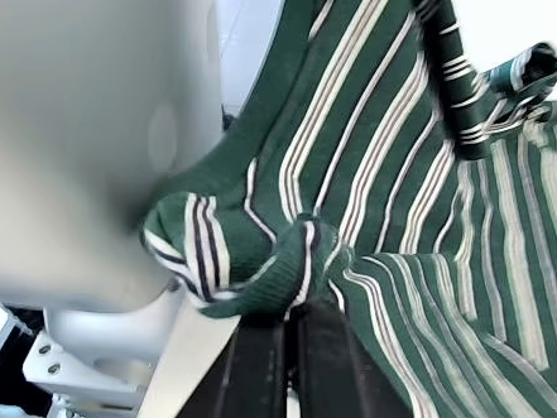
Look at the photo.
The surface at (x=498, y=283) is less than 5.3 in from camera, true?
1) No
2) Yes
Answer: 1) No
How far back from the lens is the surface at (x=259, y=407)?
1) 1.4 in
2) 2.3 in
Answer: 2) 2.3 in
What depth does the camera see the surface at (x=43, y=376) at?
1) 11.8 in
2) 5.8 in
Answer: 1) 11.8 in
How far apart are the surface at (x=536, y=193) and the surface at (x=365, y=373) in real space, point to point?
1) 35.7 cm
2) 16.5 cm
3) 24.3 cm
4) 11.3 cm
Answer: 3) 24.3 cm
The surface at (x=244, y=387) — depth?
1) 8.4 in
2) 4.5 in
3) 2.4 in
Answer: 3) 2.4 in
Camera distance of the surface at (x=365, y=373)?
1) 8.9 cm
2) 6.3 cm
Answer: 2) 6.3 cm
